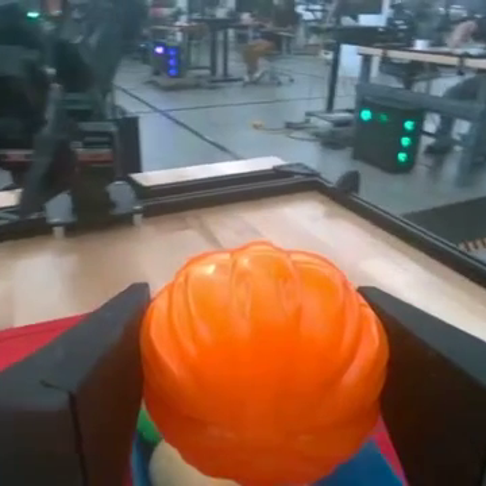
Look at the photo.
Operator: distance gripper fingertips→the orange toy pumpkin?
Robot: That's about 32 mm.
